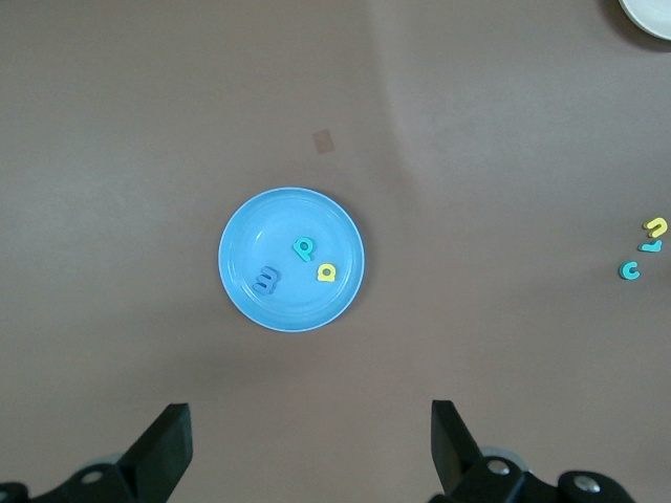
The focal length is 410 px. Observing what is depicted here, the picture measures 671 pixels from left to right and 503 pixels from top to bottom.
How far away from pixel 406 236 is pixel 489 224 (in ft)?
0.381

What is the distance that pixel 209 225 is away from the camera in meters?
0.570

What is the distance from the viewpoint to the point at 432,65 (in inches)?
21.25

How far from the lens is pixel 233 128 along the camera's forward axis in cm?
55.3

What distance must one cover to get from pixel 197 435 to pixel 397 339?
334 millimetres

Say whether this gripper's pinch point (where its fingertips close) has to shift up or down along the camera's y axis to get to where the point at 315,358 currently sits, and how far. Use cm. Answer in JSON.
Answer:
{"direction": "down", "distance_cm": 8.7}

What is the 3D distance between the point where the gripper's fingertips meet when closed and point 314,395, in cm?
45.7

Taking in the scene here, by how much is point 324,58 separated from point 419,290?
1.126 ft

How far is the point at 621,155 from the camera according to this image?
550 millimetres

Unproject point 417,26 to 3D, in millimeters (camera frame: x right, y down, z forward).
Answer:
(105, -304, 534)

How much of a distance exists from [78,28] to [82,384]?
501mm

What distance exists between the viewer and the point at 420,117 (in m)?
0.548

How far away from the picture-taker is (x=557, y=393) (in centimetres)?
59.1

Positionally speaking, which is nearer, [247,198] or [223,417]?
[247,198]

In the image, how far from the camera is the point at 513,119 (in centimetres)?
54.7

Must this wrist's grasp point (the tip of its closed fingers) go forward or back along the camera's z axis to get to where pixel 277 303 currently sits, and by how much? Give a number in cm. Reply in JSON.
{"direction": "forward", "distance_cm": 41.1}

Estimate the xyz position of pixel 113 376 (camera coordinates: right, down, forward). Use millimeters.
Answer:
(-334, 179, 599)

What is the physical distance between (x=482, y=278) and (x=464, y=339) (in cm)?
9.1

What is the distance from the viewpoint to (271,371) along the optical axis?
0.594m

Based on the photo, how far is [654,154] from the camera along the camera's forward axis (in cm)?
54.9

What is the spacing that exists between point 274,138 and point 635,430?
674mm

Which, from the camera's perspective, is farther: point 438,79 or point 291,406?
point 291,406

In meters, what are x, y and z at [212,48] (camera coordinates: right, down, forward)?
(-0.170, -0.278, 0.541)

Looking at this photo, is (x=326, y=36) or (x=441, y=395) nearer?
(x=326, y=36)

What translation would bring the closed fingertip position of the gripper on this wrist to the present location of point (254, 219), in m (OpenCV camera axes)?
(-0.106, -0.112, 0.394)
